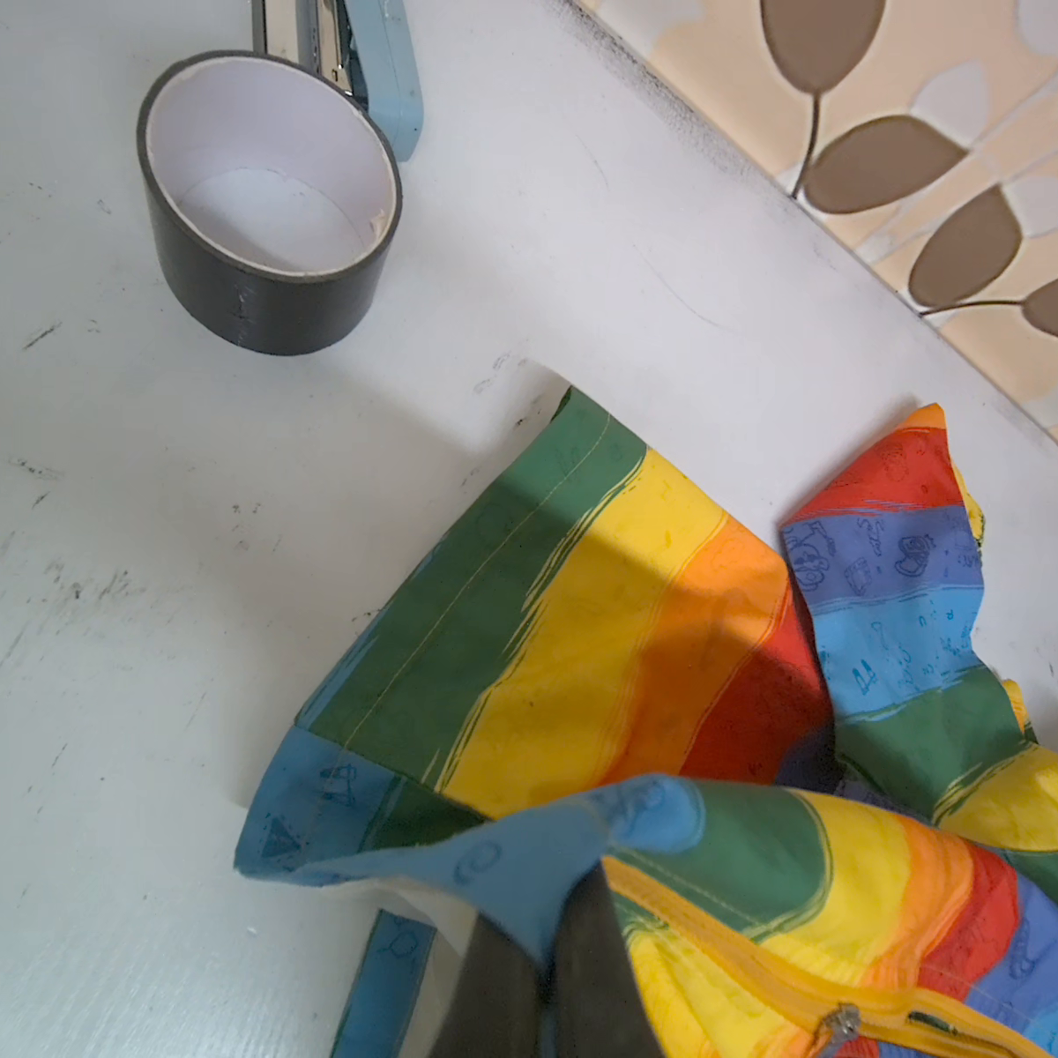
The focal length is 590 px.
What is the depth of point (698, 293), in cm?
37.2
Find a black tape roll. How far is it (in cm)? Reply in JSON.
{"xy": [270, 163], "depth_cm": 25.1}
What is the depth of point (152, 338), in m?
0.222
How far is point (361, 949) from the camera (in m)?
0.208
